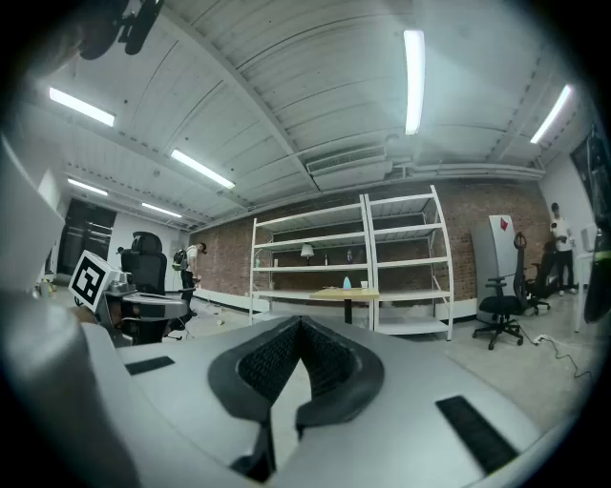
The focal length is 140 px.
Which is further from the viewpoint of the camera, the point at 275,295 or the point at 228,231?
the point at 228,231

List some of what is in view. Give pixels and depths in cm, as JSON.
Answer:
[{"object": "white cup", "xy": [363, 283], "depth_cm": 142.0}]

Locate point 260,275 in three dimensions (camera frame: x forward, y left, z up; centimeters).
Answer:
(318.8, 95.2, -69.6)

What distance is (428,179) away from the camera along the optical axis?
6.736 ft

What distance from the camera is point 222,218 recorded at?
4.291 metres

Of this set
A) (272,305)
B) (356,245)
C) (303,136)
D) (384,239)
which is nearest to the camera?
(303,136)

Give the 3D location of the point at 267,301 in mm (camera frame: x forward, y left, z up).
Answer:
(3040, 756, -1248)

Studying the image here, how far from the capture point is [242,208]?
3.694 m

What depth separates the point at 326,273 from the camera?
2.591 m

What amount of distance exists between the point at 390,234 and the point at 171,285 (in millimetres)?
6915

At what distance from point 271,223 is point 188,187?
7.903 feet

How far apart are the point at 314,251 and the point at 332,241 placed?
22.92 inches

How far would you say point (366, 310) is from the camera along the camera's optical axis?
7.208 feet

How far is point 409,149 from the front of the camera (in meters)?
1.875

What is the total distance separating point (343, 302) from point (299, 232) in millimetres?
1622

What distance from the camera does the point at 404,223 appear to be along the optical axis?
217.4cm

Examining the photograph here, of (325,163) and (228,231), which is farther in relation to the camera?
(228,231)

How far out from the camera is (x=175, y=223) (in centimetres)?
446.4
